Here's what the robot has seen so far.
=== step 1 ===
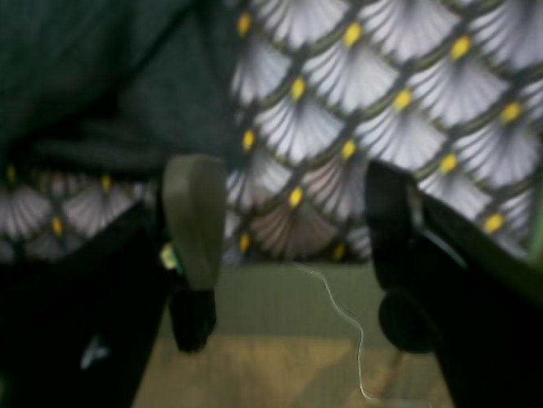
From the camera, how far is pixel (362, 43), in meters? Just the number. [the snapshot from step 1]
0.112

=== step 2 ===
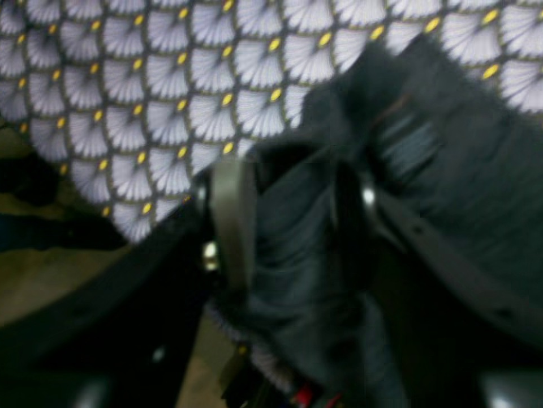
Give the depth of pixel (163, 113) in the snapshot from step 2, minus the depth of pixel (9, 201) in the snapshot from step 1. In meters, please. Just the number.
0.046

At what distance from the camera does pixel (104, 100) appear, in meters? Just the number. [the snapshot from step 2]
0.192

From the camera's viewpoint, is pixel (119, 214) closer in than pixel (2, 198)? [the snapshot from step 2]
Yes.

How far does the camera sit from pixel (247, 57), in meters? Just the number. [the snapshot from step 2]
0.174

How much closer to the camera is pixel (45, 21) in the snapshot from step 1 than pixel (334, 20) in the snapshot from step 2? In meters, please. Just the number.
0.046

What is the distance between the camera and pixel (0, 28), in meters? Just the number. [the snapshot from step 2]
0.209

